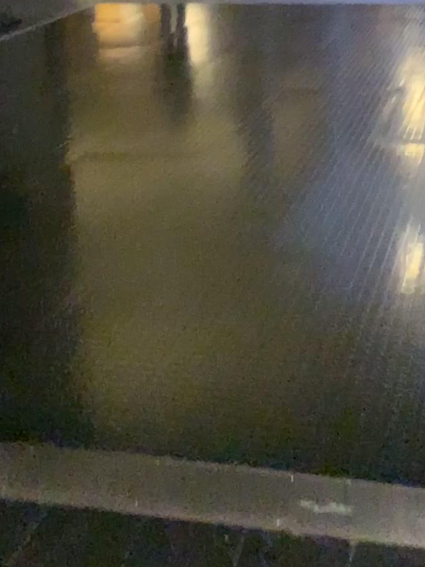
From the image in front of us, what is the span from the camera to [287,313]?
2.86 meters

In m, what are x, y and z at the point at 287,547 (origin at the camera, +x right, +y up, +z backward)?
(0.14, -0.47, -1.96)

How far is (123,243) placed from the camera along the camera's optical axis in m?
3.32

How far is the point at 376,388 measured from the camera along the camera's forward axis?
2.48m

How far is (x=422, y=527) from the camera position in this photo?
1.99 metres

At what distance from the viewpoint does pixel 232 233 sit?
3.33 m

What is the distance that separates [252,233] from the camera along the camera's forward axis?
10.9ft

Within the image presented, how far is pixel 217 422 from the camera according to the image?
93.5 inches

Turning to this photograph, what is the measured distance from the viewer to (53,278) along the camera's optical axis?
10.3 ft

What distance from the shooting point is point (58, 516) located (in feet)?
6.81
